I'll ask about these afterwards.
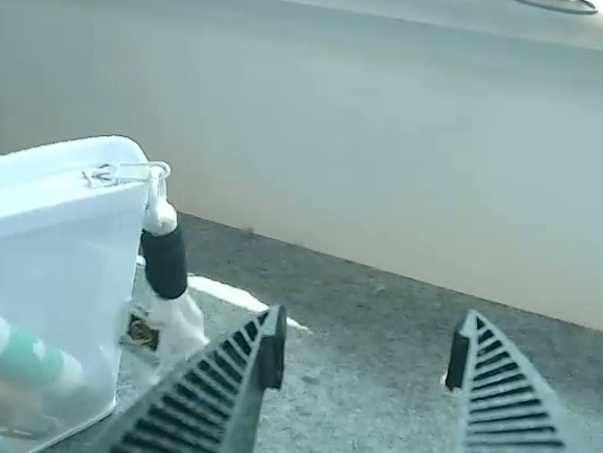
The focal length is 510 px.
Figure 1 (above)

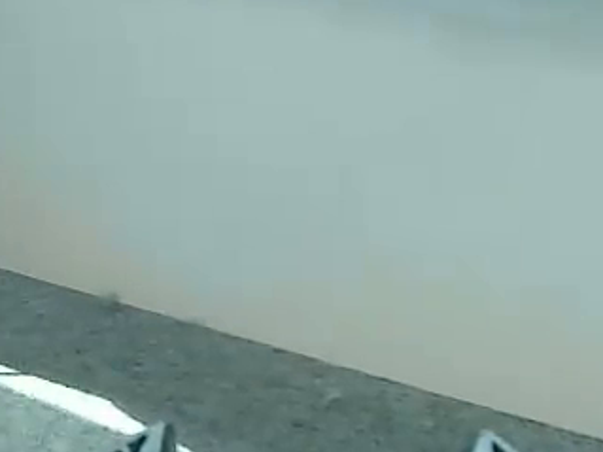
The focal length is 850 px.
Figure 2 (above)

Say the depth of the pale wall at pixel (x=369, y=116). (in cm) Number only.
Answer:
47.5
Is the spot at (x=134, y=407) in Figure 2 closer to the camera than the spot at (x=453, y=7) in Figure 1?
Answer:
no
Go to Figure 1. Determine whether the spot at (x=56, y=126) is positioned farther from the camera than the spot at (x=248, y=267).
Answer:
yes
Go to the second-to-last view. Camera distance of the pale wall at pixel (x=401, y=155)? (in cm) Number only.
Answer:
47.6
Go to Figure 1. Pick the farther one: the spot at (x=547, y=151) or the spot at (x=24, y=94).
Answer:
spot at (x=24, y=94)
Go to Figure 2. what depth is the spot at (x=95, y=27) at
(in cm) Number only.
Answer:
49.3
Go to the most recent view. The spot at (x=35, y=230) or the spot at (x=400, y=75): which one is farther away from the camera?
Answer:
spot at (x=35, y=230)
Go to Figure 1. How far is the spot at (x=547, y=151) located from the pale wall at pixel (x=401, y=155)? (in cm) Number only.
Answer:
12.6
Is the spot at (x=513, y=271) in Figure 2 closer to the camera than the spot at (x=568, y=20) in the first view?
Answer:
no
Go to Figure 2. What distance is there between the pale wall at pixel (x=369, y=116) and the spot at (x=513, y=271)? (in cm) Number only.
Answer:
11.9
